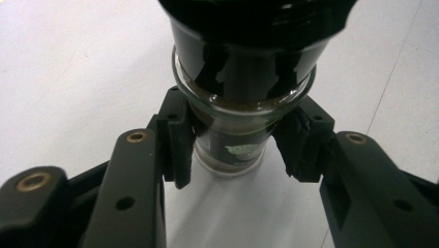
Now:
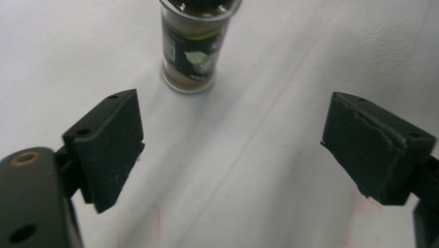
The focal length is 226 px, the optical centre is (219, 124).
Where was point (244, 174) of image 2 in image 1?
out of view
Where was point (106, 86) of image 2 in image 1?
hidden
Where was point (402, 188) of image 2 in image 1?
on the gripper
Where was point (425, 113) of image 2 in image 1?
out of view
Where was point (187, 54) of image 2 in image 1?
[230, 147]
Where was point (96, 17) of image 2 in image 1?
[116, 84]
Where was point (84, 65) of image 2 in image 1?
[103, 147]
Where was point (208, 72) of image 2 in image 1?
[258, 152]
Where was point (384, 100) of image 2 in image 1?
out of view
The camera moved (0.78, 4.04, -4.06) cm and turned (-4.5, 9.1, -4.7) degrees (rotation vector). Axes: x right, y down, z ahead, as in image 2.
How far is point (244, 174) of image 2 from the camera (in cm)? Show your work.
In image 1: out of view, so can't triangulate
Estimated depth: about 15.7 cm
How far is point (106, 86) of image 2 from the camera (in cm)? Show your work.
In image 1: hidden, so can't triangulate
Estimated depth: about 16.1 cm
